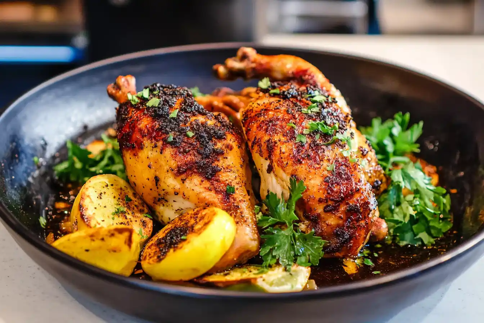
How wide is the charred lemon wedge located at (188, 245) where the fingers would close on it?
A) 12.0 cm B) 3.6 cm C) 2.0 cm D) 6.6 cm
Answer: B
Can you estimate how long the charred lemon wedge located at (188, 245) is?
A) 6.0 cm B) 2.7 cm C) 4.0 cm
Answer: A
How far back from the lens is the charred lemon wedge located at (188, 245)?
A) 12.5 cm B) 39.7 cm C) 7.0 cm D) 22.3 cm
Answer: B
